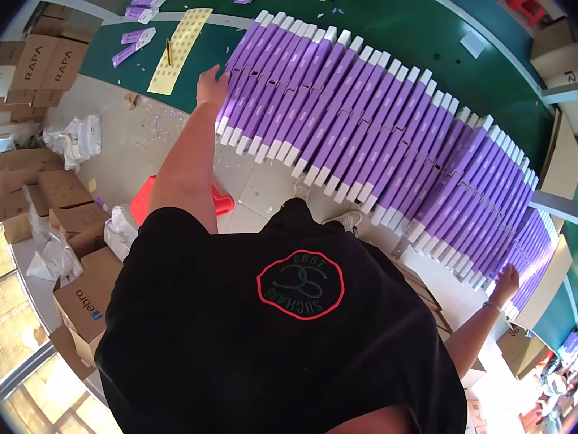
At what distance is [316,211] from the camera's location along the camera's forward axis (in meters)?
1.275

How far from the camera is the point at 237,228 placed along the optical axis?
138.2 cm

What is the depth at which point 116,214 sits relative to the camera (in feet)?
4.539

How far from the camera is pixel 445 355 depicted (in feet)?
0.709

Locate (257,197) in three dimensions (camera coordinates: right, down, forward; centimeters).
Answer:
(-19.0, -11.9, 134.4)

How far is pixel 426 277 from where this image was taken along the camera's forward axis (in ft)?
4.194

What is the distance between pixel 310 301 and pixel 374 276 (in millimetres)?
87

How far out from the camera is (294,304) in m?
0.175

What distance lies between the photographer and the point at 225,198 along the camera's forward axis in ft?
4.395

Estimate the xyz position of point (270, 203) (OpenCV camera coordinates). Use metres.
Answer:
(-0.110, -0.079, 1.331)

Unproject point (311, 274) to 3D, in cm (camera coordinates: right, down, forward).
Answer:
(2.1, 5.5, 20.7)

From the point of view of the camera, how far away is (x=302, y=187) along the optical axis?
4.046ft

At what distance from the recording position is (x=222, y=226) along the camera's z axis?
1.392 m
